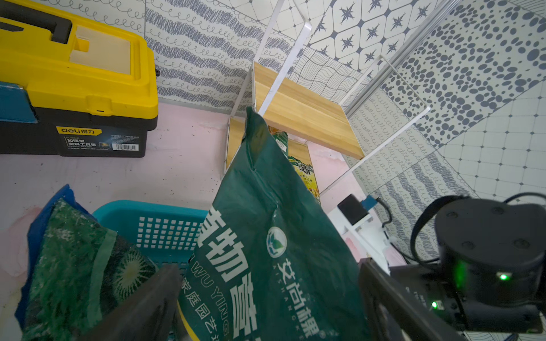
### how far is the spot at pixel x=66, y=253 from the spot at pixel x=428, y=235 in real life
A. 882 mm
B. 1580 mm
A.

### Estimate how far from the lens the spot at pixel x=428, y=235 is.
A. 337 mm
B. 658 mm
B.

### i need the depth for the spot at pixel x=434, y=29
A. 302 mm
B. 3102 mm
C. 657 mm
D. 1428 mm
C.

